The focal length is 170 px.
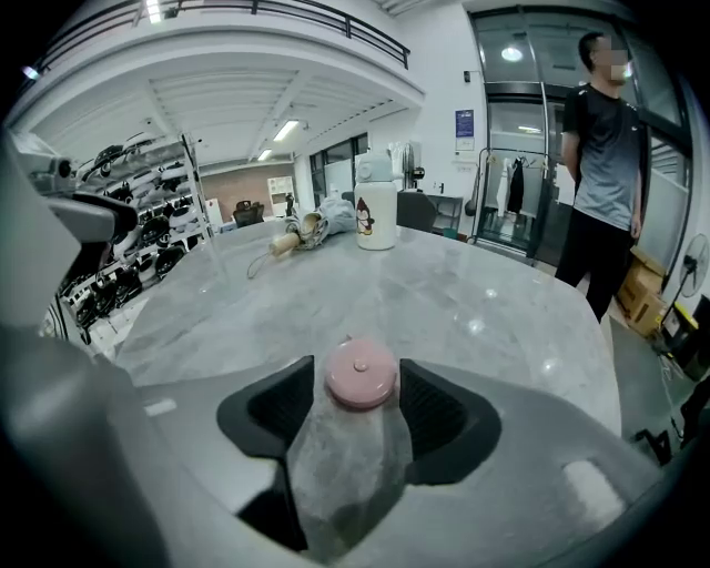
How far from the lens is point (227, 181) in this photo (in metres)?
4.292

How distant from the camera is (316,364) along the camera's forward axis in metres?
0.125

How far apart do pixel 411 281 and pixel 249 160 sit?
686.9 cm

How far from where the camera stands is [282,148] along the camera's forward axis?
14.416 feet

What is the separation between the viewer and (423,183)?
2649 millimetres

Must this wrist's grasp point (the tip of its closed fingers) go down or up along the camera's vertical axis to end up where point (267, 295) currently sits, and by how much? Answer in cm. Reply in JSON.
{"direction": "up", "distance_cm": 2.9}

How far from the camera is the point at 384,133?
8.972ft

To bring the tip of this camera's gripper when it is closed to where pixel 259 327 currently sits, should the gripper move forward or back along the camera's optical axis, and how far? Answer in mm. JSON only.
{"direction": "forward", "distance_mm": 55}

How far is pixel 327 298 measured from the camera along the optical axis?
0.202 meters

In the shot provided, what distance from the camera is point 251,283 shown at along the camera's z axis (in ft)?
0.812

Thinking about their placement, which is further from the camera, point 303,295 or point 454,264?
point 454,264

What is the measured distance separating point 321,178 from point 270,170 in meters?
1.945

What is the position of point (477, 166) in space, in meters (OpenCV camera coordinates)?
(1.824, -1.669, 1.892)

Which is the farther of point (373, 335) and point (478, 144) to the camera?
point (478, 144)

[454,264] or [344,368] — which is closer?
[344,368]

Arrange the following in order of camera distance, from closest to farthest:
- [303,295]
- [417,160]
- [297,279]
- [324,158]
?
1. [303,295]
2. [297,279]
3. [417,160]
4. [324,158]

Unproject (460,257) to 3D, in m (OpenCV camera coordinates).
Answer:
(0.201, -0.039, 0.287)

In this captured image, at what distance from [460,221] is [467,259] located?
2.762m

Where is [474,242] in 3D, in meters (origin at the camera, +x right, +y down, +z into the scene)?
(2.055, -0.624, 2.509)

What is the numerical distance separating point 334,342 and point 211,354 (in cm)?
12.6

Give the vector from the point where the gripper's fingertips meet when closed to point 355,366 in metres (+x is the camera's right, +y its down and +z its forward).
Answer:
(0.007, -0.002, -0.017)

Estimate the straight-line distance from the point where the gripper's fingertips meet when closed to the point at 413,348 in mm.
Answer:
62

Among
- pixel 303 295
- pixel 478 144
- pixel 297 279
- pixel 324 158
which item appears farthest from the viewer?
pixel 324 158

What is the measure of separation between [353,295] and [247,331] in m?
0.128

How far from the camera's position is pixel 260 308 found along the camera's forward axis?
18.9 centimetres

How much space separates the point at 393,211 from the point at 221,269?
15.07 inches

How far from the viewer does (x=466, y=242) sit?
2439mm
